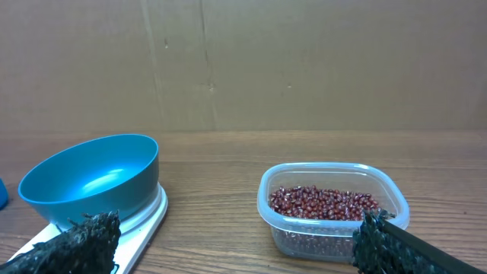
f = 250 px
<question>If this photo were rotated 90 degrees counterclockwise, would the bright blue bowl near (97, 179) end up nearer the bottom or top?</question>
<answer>Bottom</answer>
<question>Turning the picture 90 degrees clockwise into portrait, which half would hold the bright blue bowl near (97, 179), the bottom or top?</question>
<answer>Top</answer>
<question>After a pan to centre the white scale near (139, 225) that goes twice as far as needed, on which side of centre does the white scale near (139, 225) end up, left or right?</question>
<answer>Right</answer>
